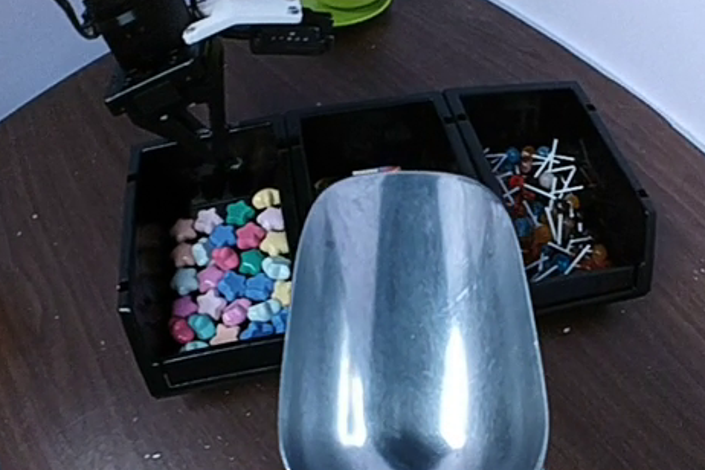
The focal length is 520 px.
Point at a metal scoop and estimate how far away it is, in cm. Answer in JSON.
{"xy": [412, 397], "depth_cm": 11.8}
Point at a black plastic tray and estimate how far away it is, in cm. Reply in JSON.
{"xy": [498, 118], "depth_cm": 40.7}
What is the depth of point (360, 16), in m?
0.533
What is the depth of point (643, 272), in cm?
35.3
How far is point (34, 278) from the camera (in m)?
0.370
